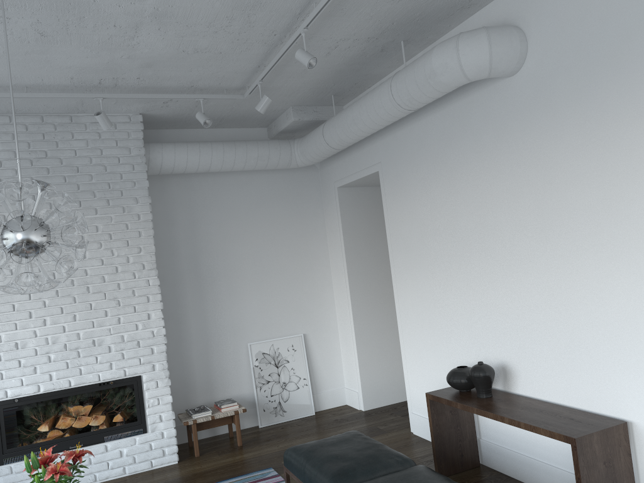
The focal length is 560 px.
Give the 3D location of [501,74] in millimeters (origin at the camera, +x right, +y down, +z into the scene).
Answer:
(1129, -1050, 3506)

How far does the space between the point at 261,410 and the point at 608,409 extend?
3664 millimetres

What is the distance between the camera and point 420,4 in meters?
3.58

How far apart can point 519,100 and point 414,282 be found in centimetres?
187

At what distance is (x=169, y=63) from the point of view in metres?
4.05

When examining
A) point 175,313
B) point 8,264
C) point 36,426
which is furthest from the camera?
point 175,313

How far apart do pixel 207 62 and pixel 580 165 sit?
2658mm

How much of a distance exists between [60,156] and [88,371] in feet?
6.19

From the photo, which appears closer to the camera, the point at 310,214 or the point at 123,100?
the point at 123,100

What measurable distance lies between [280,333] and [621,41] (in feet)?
14.3

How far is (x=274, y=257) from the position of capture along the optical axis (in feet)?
20.3

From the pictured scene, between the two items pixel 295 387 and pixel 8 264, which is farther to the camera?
pixel 295 387

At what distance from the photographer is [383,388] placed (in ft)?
20.1

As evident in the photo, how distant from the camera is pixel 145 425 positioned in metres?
4.97

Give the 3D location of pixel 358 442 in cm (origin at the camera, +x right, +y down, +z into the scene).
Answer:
(23, 130, 360)

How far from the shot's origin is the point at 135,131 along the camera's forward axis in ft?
16.9

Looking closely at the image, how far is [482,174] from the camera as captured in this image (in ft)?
12.8

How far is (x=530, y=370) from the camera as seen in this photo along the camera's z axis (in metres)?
3.67

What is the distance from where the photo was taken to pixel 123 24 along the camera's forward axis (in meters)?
3.36

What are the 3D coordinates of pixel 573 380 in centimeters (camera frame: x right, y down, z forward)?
(151, 84, 335)

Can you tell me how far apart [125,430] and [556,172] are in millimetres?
4066

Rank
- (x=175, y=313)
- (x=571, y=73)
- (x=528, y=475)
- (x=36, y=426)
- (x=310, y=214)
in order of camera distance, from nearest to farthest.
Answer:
(x=571, y=73) < (x=528, y=475) < (x=36, y=426) < (x=175, y=313) < (x=310, y=214)
